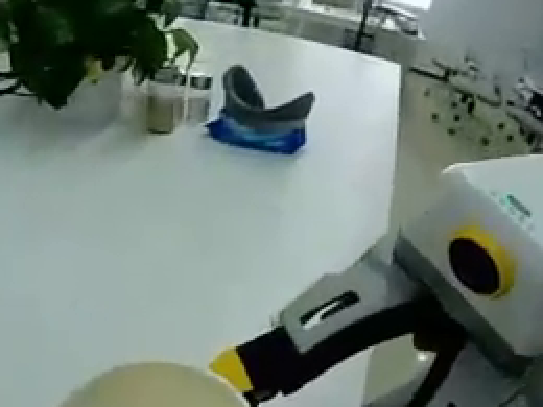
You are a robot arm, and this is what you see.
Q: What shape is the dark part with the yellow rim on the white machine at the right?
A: Round
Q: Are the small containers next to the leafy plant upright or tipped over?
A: Upright
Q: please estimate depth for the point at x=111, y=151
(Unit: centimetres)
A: 69.7
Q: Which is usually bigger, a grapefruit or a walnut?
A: A grapefruit is usually bigger than a walnut.
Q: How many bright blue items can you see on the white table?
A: Just one
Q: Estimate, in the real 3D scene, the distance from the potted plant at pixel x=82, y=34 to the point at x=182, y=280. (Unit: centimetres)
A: 44.1
